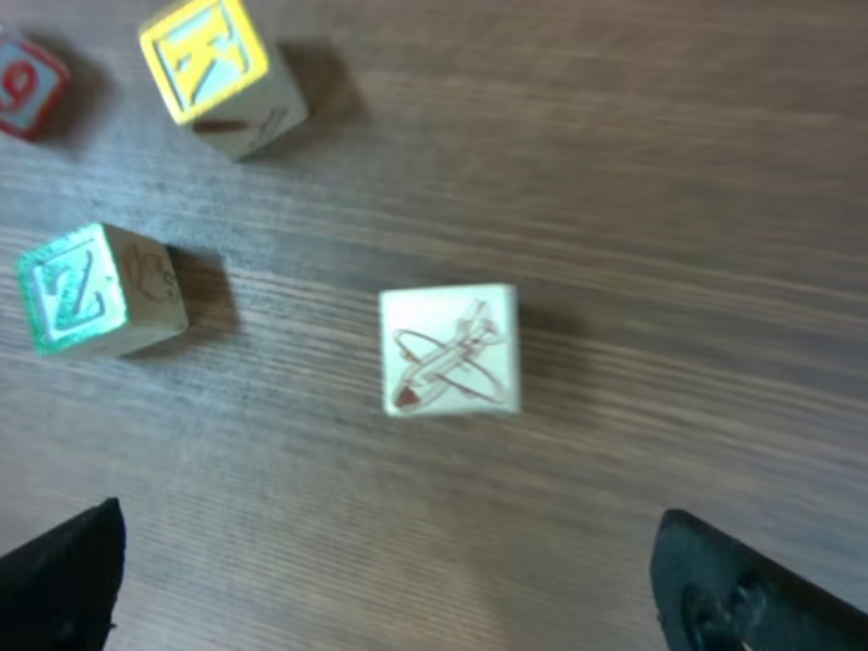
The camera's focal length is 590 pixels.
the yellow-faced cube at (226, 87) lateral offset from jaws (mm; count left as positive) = +42
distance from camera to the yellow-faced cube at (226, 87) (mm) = 150
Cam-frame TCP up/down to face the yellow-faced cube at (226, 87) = up
